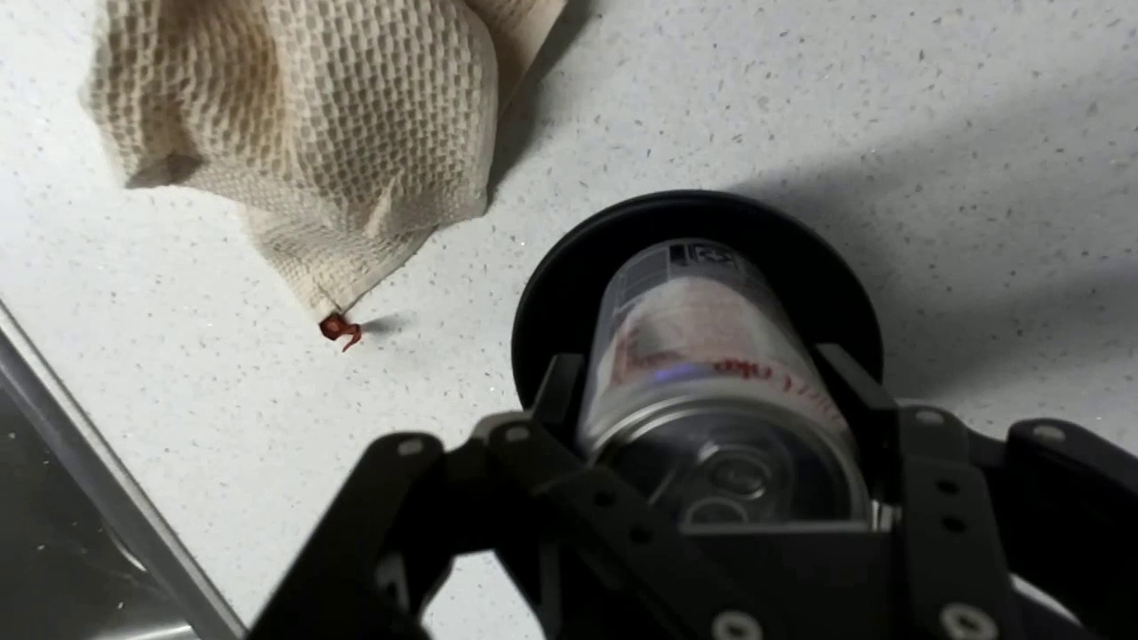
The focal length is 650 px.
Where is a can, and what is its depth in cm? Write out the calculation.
Location: (693, 338)
Edges: (585, 383), (820, 377)
Span in pixels = √((820 - 585)² + (383 - 377)²) = 235 px
Actual span ≈ 4.9 cm
Distance from the camera = focal length · actual span / span in pixels = 650 · 4.9 / 235 = 13.6 cm
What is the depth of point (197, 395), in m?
0.34
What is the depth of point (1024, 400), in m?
0.26
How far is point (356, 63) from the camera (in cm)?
19.5
